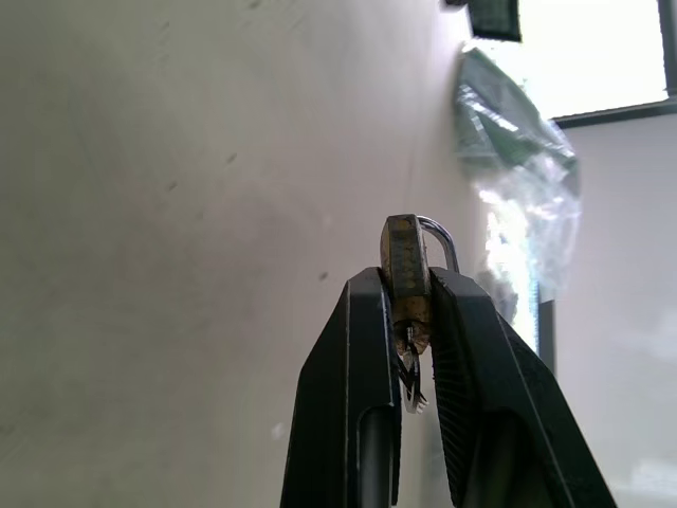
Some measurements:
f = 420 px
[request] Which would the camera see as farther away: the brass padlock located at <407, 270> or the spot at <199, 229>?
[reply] the spot at <199, 229>
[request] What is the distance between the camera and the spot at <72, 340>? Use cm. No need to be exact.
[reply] 9 centimeters
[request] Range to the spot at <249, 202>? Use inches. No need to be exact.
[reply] 6 inches
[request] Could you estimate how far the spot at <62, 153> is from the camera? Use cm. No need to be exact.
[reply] 9 centimeters
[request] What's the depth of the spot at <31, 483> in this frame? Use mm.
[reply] 86 millimeters
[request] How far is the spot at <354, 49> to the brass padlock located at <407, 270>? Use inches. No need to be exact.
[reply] 8 inches
